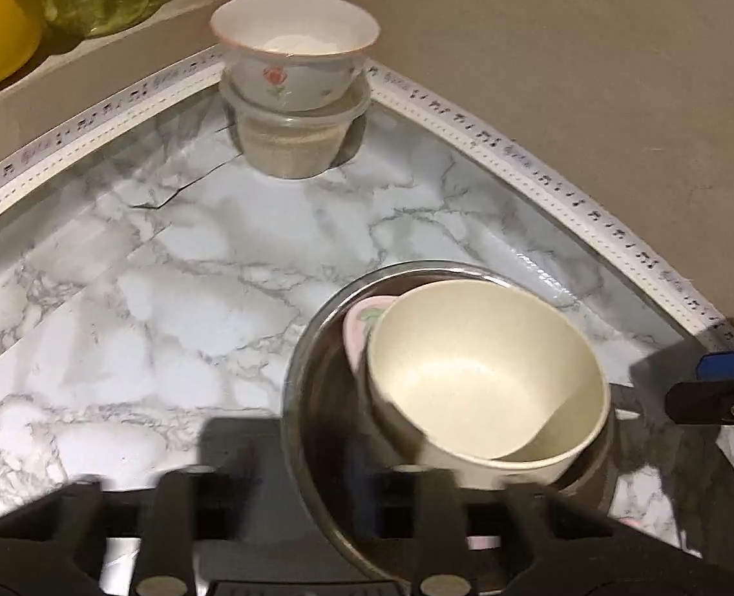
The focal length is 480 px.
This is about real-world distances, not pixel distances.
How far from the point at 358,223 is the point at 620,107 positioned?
21.5 centimetres

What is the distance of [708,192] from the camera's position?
0.27m

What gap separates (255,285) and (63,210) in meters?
0.16

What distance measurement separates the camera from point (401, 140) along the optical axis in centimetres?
39.4

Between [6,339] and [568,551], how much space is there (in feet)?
1.07

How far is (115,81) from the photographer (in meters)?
0.28

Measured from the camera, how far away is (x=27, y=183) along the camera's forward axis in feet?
0.84

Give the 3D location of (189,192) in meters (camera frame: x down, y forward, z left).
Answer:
(-0.084, 0.351, 0.135)

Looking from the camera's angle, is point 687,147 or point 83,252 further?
point 83,252

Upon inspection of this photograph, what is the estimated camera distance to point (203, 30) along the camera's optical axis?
12.76 inches

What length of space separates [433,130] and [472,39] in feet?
0.27

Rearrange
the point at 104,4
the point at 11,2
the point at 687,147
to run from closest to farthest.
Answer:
the point at 11,2, the point at 104,4, the point at 687,147

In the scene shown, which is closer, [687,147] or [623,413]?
[687,147]

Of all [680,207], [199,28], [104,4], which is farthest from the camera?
[199,28]

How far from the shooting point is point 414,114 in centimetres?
37.3

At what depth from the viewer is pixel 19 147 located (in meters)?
0.24

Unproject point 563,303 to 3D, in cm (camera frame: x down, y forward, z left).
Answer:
(0.3, 37.0, -16.0)

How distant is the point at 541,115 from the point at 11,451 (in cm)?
41.7

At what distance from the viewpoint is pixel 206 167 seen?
1.211 ft

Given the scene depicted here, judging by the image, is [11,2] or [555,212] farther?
[555,212]

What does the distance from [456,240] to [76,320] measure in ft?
0.94

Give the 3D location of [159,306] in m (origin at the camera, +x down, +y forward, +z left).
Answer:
(0.004, 0.291, 0.134)

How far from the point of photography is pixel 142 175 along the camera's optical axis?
1.135 feet
